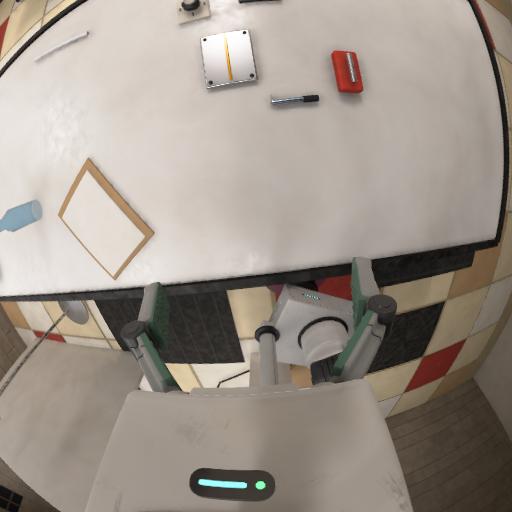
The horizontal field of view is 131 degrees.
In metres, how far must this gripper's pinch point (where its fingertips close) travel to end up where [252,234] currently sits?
0.50

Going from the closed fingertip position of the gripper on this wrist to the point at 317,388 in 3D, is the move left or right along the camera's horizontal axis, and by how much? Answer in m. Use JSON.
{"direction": "right", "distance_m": 0.017}

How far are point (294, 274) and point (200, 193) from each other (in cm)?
37.3

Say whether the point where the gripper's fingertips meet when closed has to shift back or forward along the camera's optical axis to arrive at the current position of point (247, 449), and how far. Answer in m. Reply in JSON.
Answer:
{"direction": "back", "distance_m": 0.118}

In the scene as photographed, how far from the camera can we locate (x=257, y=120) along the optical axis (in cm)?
52.1

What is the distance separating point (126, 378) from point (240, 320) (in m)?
1.32

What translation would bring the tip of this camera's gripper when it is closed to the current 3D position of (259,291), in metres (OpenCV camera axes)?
(0.028, 0.255, 1.569)

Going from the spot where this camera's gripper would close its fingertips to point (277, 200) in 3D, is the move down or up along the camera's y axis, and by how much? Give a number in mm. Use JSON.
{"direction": "up", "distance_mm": 176}

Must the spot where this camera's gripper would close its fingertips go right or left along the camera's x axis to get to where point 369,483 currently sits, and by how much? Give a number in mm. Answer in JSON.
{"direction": "right", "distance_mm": 24}

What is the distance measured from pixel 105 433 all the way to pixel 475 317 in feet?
14.48

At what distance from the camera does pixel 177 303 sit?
1.75 metres

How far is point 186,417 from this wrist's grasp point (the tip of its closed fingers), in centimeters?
11.3

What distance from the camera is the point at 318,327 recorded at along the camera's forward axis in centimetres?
69.7

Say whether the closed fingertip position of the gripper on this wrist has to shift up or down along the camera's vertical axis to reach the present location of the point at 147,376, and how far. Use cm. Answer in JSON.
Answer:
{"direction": "down", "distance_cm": 3.5}

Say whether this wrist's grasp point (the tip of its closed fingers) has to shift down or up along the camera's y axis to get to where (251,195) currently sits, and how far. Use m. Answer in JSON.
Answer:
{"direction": "up", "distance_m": 0.188}

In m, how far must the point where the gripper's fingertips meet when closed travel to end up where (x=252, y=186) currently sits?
0.49

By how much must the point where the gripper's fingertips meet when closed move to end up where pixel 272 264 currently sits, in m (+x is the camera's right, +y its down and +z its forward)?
(0.052, 0.006, 0.537)

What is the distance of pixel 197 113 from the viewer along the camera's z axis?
51.0cm

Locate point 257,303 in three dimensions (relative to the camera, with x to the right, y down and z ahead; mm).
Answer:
(12, 382, 1774)

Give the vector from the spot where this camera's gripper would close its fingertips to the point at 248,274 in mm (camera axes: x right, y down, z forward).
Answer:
(-23, 38, 554)
